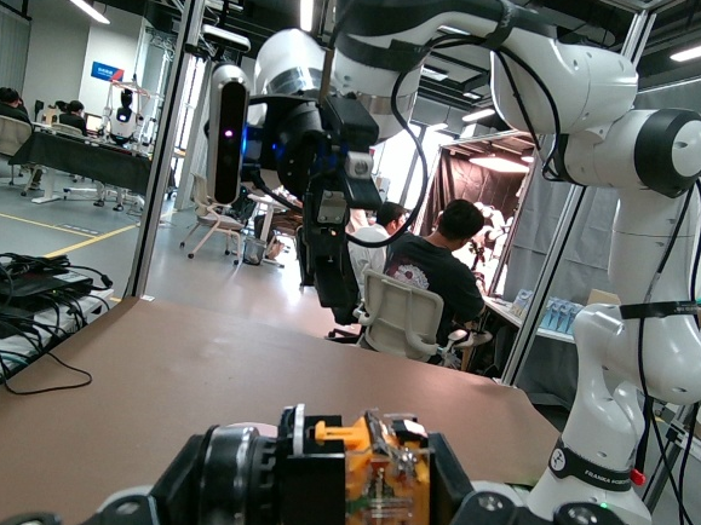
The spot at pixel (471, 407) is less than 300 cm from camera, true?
Yes
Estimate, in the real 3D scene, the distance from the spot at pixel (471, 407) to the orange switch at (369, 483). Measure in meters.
Roughly 1.211 m.
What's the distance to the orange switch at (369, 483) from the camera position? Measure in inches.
Looks like 5.1 in.
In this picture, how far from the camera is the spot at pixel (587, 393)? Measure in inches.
Somewhere near 31.8 in.
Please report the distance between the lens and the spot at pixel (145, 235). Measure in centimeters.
It's roughly 134.1 cm from the lens.
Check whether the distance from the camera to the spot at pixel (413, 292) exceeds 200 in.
No
